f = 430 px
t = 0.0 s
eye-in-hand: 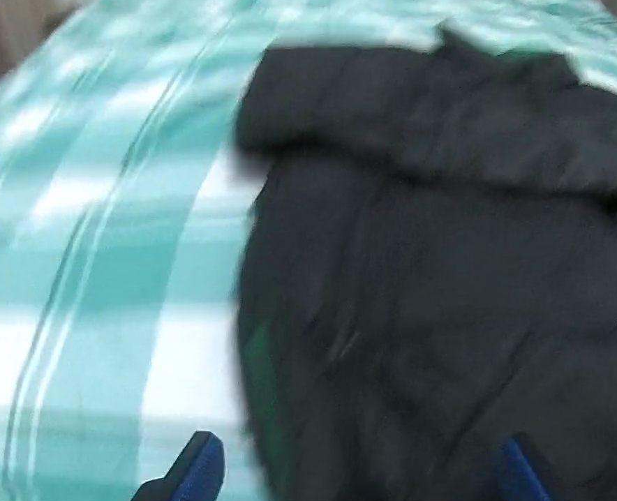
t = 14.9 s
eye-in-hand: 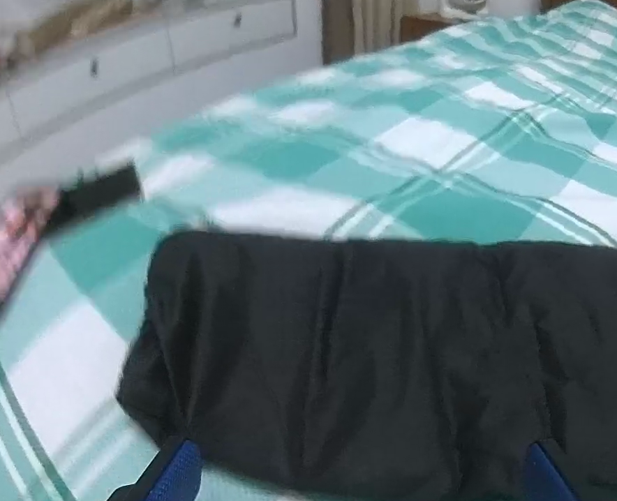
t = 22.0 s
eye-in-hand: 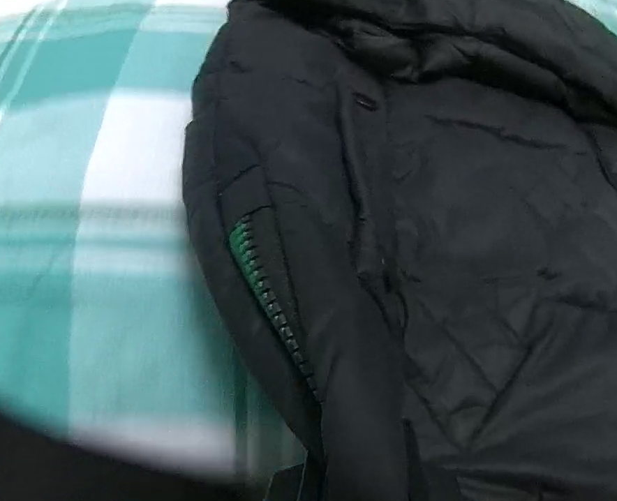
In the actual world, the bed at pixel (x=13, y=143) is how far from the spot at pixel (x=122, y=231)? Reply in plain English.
As the crow flies, the bed at pixel (x=13, y=143) to the spot at pixel (x=122, y=231) is 9.4 cm.

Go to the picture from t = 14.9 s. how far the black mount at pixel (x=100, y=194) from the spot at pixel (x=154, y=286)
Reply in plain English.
The spot at pixel (x=154, y=286) lies at a distance from the black mount at pixel (x=100, y=194) of about 21.7 cm.

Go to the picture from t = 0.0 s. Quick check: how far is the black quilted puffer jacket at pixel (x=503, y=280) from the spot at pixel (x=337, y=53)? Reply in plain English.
The spot at pixel (x=337, y=53) lies at a distance from the black quilted puffer jacket at pixel (x=503, y=280) of about 31.0 cm.

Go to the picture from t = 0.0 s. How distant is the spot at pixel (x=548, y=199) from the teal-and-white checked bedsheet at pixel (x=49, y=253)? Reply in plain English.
From the teal-and-white checked bedsheet at pixel (x=49, y=253) to the spot at pixel (x=548, y=199) it is 37.8 cm.

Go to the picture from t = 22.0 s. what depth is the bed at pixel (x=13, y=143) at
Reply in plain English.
In camera coordinates, the bed at pixel (x=13, y=143) has a depth of 18.9 cm.

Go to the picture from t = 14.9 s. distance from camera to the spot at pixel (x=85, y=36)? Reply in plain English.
The distance between the camera and the spot at pixel (x=85, y=36) comes out to 118.1 cm.

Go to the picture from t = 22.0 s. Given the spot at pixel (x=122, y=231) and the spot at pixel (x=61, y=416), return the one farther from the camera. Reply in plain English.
Of the spot at pixel (x=122, y=231) and the spot at pixel (x=61, y=416), the more distant from the viewpoint is the spot at pixel (x=122, y=231).

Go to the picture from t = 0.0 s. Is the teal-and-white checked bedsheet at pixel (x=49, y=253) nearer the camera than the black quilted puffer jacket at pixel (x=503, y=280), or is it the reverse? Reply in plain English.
Of the two, the teal-and-white checked bedsheet at pixel (x=49, y=253) and the black quilted puffer jacket at pixel (x=503, y=280), the one nearest the camera is the black quilted puffer jacket.

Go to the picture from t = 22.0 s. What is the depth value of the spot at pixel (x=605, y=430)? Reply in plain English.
By my estimate, the spot at pixel (x=605, y=430) is 12.6 cm from the camera.

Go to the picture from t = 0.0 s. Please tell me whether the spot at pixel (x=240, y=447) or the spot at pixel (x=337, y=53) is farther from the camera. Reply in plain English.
Between the spot at pixel (x=240, y=447) and the spot at pixel (x=337, y=53), the one lying at greater depth is the spot at pixel (x=337, y=53).

